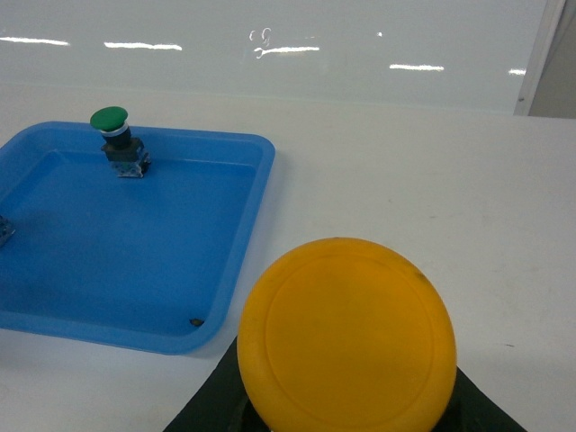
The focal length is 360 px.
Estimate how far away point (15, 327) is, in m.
0.28
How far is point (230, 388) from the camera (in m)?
0.06
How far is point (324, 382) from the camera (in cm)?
6.0
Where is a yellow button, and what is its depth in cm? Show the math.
Pixel: (346, 335)
Edge pixels: (238, 334), (454, 334)
Size in the image = 454 − 238 = 216 px
Actual size ≈ 3.9 cm
Distance = focal length × actual size ÷ size in the image = 360 × 3.9 ÷ 216 = 6.5 cm
